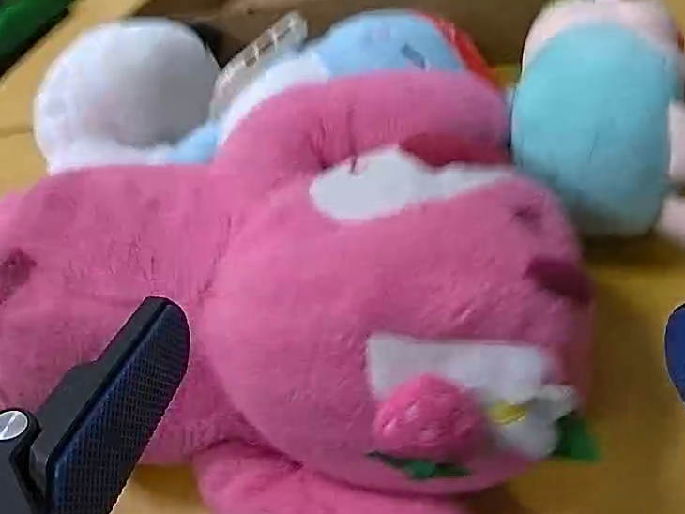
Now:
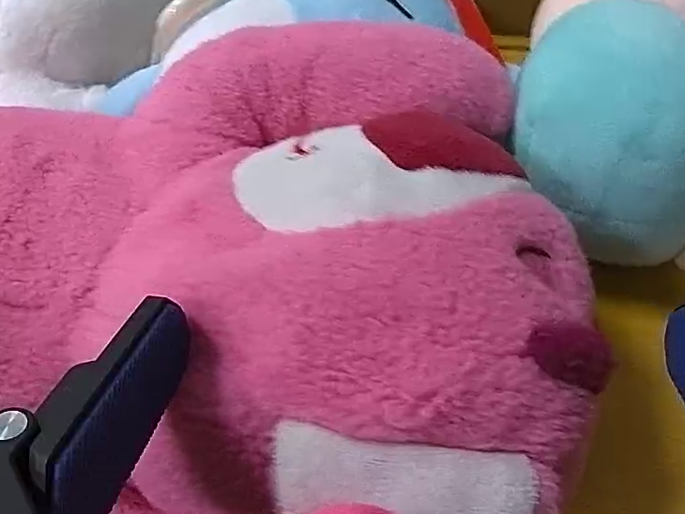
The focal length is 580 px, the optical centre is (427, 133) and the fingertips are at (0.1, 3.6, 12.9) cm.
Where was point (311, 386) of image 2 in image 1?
[387, 310]
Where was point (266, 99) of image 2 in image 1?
[322, 137]
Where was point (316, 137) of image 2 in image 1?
[365, 158]
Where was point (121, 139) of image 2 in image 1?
[212, 177]
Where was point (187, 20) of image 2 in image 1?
[241, 83]
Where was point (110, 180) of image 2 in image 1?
[210, 206]
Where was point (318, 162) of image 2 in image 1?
[369, 174]
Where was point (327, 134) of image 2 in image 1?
[372, 155]
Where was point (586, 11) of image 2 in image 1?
[558, 41]
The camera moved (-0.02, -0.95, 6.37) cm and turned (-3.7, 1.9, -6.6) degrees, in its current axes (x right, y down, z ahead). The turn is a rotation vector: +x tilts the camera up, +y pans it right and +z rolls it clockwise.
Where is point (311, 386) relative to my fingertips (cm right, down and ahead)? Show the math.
Match in image 1: (387, 310)
Lens distortion: too large to triangulate
Depth by eye ≈ 10.1 cm
Right of the camera ≈ -2.2 cm
Down from the camera ≈ 4.8 cm
Offset = (right, down, depth) - fingertips = (-2.2, 4.8, 10.1) - (0.1, 3.6, 12.9) = (-2.3, 1.2, -2.8) cm
If I closed now, would that point be between the fingertips? maybe
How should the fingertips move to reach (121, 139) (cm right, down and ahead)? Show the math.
Match in image 1: (212, 177)
Lens distortion: too large to triangulate
Depth by eye ≈ 17.7 cm
Right of the camera ≈ -10.4 cm
Down from the camera ≈ 0.2 cm
Offset = (right, down, depth) - fingertips = (-10.4, 0.2, 17.7) - (0.1, 3.6, 12.9) = (-10.5, -3.4, 4.8) cm
If I closed now, would that point be between the fingertips? no
